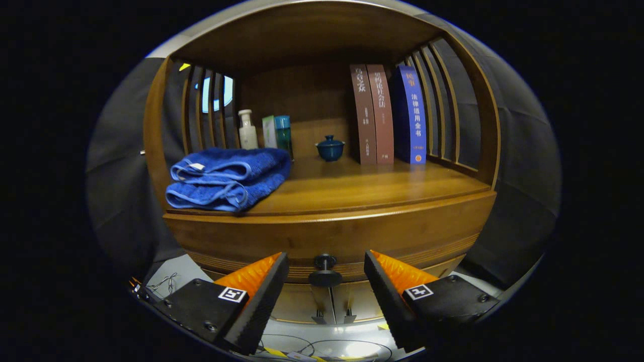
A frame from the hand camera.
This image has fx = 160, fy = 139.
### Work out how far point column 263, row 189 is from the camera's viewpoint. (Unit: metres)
Close to 0.204 metres.

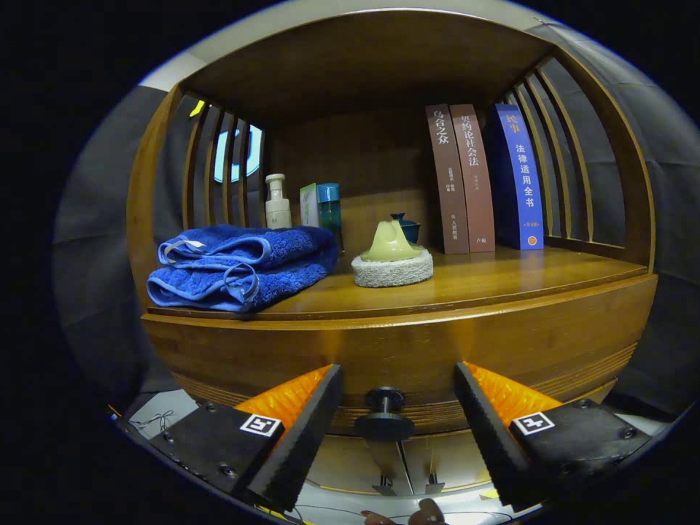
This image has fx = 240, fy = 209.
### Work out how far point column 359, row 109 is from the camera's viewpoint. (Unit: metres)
Close to 0.432 metres.

